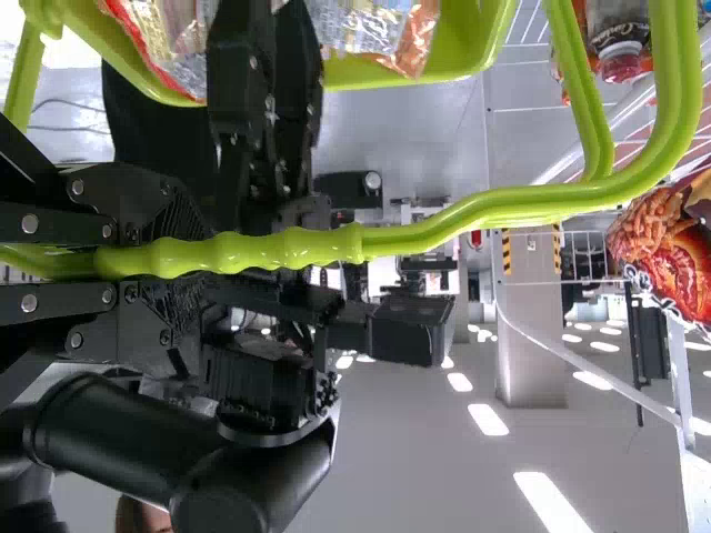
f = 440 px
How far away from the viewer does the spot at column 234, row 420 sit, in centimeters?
about 30.4 cm

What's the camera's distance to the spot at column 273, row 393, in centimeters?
about 29.1 cm

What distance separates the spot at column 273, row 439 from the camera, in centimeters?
about 28.9 cm

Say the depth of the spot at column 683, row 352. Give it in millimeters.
about 615 mm

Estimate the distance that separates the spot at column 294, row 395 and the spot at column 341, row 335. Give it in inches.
about 2.5 in

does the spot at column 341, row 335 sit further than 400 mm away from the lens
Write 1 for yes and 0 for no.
0

